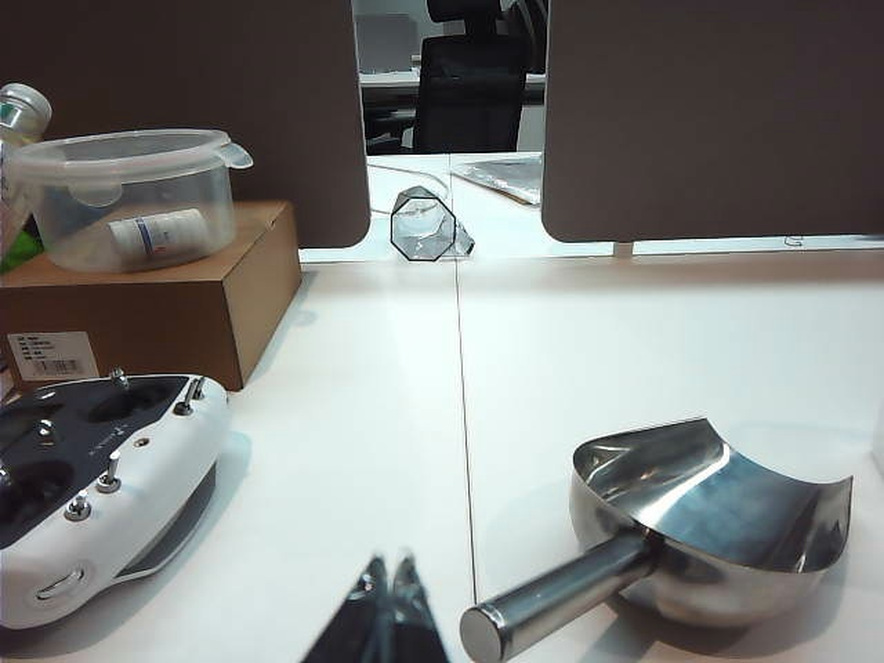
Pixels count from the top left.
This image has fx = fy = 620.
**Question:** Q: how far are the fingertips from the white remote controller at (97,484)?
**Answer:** Approx. 0.16 metres.

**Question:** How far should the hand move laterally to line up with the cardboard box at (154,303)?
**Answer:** Left by 0.20 metres.

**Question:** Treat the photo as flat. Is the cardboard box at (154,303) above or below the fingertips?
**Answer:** Above.

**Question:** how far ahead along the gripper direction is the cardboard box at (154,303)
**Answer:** Approx. 0.24 metres.

